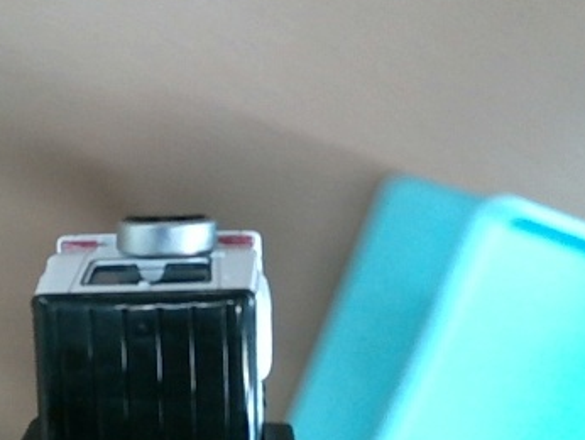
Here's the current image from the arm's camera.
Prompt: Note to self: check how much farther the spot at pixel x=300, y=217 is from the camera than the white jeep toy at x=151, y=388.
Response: Roughly 220 mm.

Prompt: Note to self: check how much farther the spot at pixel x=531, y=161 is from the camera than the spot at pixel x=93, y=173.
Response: Roughly 62 mm.

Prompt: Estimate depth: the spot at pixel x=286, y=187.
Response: Roughly 333 mm.

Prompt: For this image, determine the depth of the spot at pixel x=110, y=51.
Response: Roughly 294 mm.

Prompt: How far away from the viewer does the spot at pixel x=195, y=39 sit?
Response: Roughly 303 mm.

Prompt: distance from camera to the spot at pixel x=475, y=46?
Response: Roughly 342 mm.

